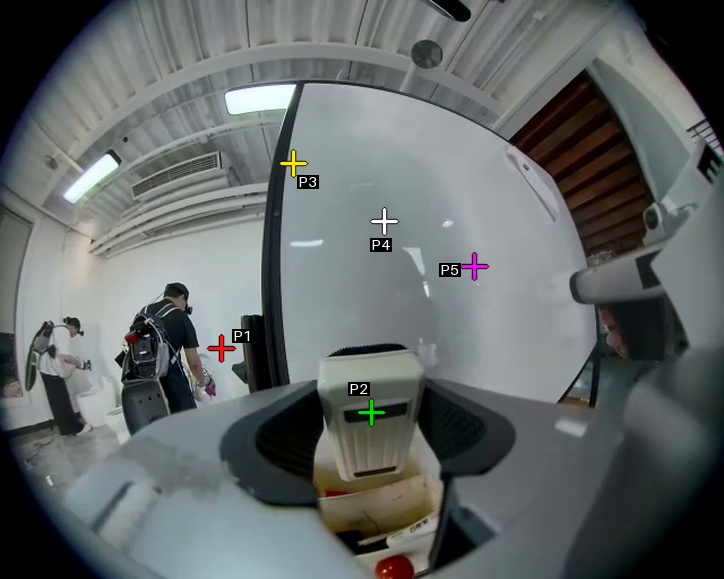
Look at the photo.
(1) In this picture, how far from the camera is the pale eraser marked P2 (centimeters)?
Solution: Approximately 8.8 cm.
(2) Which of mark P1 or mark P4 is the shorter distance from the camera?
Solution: Mark P4 is in front.
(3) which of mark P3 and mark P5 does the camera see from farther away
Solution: Mark P5 is the farther one.
